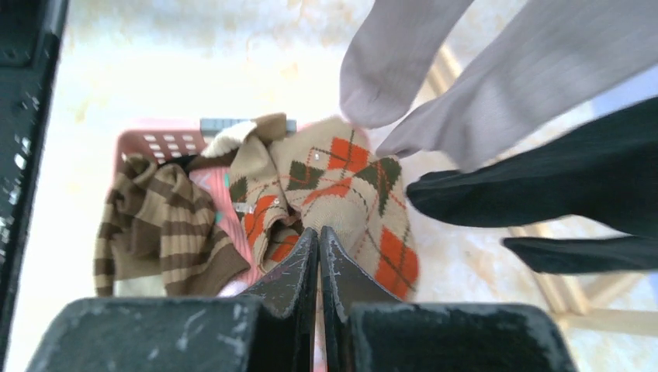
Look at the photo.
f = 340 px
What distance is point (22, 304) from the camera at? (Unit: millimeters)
Looks like 280 mm.
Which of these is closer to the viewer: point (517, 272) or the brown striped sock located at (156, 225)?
Pretty sure it's the brown striped sock located at (156, 225).
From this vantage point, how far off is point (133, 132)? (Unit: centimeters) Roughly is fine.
Roughly 26 cm from the viewpoint.
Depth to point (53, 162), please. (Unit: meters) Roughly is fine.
Depth: 0.32 m.
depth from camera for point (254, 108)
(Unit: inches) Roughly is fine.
Roughly 15 in.
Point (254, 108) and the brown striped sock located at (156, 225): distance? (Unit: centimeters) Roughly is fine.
I'd say 18 cm.
